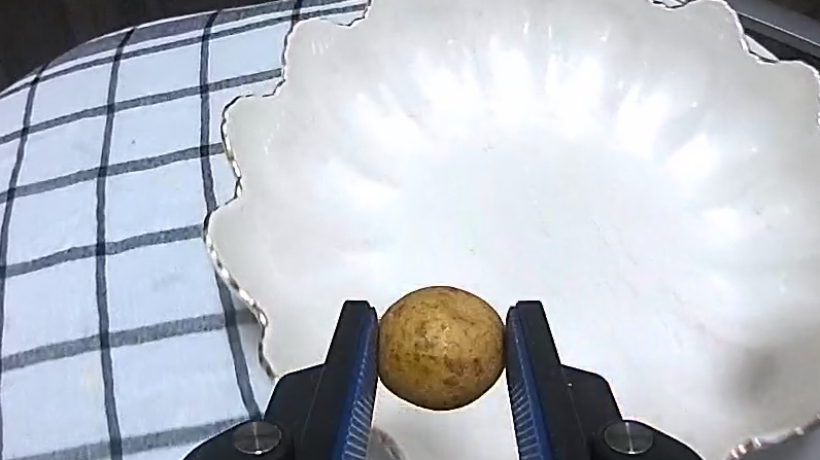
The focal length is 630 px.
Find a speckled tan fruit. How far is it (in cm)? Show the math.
Pixel: (439, 333)
Edges: (440, 286), (440, 410)
Size in pixels = 410 - 286 = 124 px
True size ≈ 2.4 cm
Distance from the camera = focal length * true size / size in pixels = 630 * 2.4 / 124 = 12.2 cm
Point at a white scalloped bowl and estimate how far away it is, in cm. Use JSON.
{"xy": [588, 148], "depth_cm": 33.2}
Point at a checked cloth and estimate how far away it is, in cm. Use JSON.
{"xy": [49, 306], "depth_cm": 25.7}
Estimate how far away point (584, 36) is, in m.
0.34
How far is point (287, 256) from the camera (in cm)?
24.7
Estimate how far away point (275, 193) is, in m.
0.26
